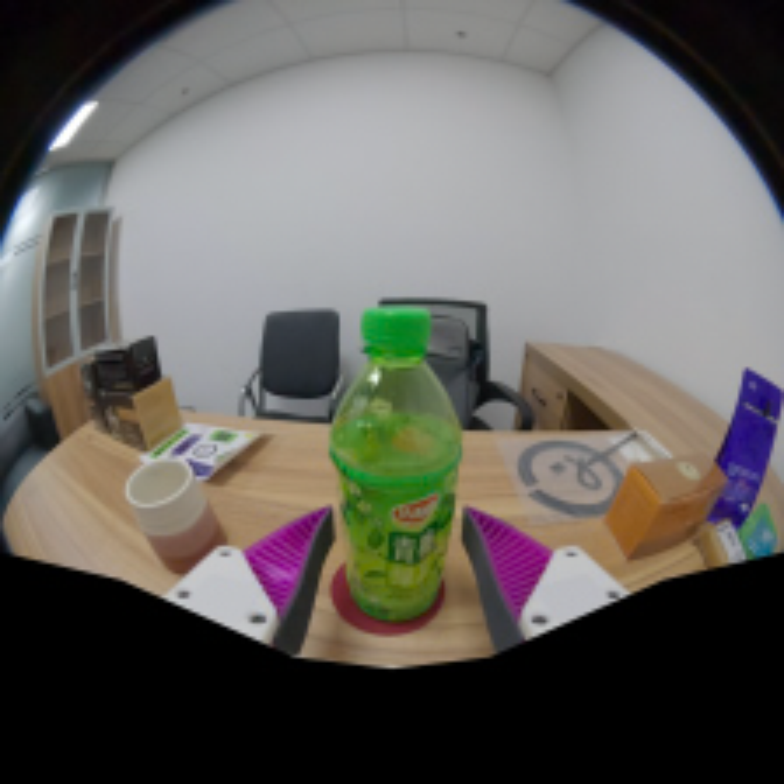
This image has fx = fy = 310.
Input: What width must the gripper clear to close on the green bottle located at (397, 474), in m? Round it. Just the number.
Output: 0.06
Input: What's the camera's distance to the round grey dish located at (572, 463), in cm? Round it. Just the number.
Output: 35
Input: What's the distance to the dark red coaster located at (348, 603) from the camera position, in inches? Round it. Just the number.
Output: 7
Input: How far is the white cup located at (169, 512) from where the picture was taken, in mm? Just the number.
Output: 167
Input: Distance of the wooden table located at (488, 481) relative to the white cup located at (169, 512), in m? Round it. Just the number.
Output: 0.32
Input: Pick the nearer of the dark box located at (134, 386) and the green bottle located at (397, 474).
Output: green bottle
